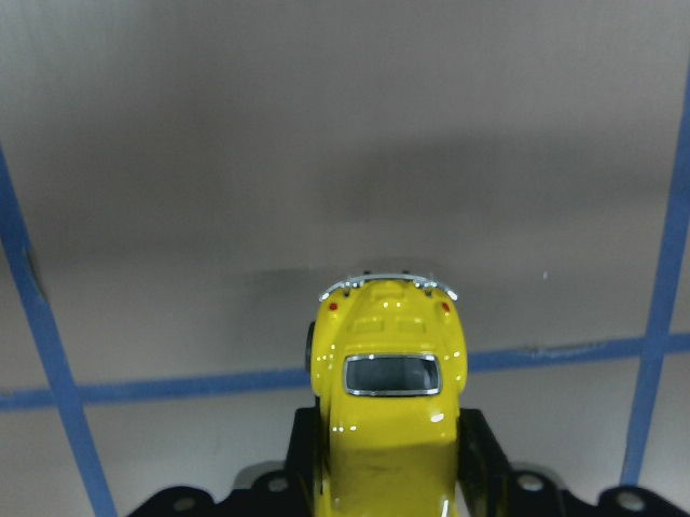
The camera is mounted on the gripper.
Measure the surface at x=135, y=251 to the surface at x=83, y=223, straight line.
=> Best guess: 2.0cm.
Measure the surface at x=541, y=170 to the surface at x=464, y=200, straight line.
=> Best guess: 3.1cm.
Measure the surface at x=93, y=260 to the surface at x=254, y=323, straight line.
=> Best guess: 6.5cm.
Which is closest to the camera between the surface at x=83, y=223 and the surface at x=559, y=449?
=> the surface at x=83, y=223
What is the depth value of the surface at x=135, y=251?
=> Maybe 18.8cm.
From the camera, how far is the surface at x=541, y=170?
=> Looks like 18.6cm.
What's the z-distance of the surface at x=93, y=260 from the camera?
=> It's 18.8cm away.
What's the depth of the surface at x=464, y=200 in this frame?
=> Approximately 18.9cm.
